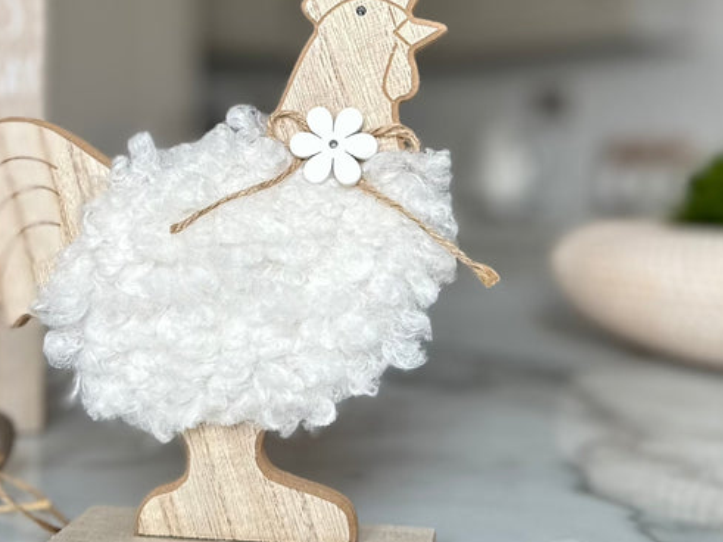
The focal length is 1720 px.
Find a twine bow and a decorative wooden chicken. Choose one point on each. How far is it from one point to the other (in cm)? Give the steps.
Twine bow: at (362, 184), depth ≈ 53.0 cm
Decorative wooden chicken: at (230, 261), depth ≈ 52.2 cm
Offset across the image ≈ 4.7 cm
Depth offset = 53.0 − 52.2 = 0.8 cm
Distance = √(offset across the image² + depth offset²) = √(4.7² + 0.8²) = 4.8 cm
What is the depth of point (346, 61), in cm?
53.9
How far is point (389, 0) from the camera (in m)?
0.537
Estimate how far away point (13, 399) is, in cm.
70.9
